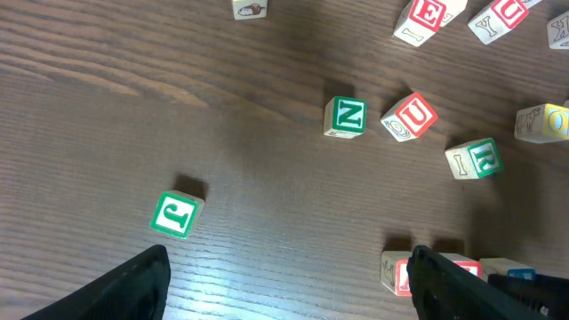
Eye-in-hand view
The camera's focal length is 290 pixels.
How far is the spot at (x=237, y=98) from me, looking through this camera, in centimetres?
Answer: 26.5 centimetres.
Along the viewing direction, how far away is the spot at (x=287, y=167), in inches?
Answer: 10.5 inches.
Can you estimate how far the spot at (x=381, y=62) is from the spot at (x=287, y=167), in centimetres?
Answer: 13.9 centimetres.
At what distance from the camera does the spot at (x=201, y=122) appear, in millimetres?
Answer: 260 millimetres.
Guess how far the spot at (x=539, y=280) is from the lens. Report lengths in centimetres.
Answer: 24.4 centimetres.
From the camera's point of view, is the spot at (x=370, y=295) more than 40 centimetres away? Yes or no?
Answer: No.
